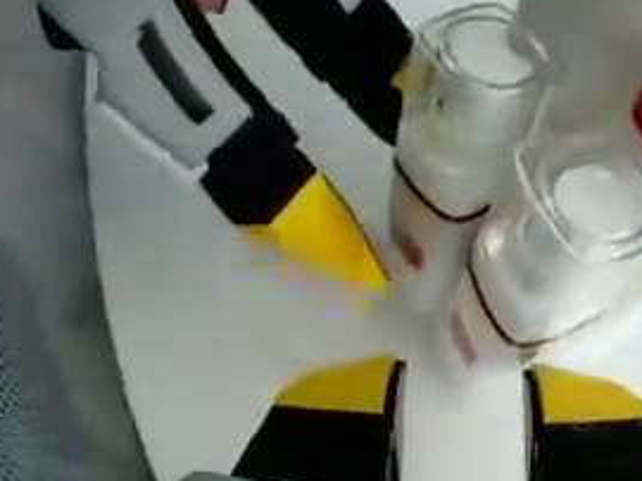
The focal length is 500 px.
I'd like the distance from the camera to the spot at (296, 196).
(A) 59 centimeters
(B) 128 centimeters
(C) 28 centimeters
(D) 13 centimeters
D
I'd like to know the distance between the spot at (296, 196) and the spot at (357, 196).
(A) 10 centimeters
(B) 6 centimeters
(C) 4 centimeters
A
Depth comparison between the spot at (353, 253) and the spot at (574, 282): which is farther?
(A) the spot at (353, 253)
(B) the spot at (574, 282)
A
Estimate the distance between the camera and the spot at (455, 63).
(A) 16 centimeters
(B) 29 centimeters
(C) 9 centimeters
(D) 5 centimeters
C
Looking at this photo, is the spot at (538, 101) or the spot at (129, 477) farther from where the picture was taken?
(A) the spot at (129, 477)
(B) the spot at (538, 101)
A
